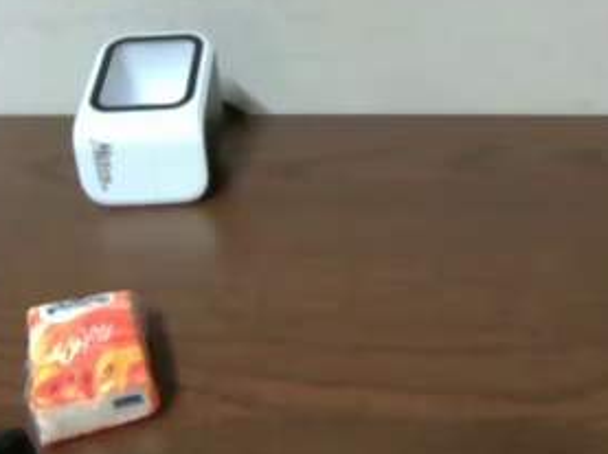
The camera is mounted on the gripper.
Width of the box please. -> About 52 millimetres.
